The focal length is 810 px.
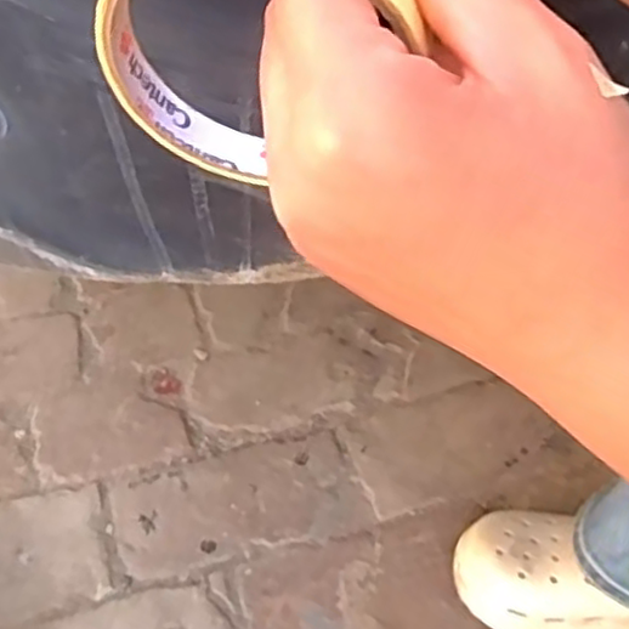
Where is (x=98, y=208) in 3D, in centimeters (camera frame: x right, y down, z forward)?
(-9.4, -4.7, 34.5)

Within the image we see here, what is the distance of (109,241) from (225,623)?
418mm

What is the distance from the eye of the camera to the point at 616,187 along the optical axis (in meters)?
0.164

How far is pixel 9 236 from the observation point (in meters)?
0.374

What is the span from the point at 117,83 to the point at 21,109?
0.100 m

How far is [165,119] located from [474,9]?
0.093 m

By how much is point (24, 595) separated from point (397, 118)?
25.71 inches

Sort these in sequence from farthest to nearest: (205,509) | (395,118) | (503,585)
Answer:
(205,509), (503,585), (395,118)

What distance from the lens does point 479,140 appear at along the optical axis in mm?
156

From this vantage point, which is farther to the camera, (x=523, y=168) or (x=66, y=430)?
(x=66, y=430)

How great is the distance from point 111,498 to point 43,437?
103 millimetres

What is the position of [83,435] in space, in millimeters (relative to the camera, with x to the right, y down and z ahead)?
(-229, 119, 793)

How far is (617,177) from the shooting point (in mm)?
165

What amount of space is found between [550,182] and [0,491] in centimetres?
70.6

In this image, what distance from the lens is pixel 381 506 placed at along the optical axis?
2.507 ft

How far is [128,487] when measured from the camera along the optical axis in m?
0.757

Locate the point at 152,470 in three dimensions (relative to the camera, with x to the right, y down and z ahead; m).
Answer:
(-0.155, 0.147, 0.770)

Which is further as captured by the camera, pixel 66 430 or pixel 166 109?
pixel 66 430

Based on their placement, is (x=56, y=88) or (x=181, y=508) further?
(x=181, y=508)

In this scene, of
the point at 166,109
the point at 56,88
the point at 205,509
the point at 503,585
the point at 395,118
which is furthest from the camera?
the point at 205,509

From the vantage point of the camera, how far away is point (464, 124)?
0.510ft

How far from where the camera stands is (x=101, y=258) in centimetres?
39.0

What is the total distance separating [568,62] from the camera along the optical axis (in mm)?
166
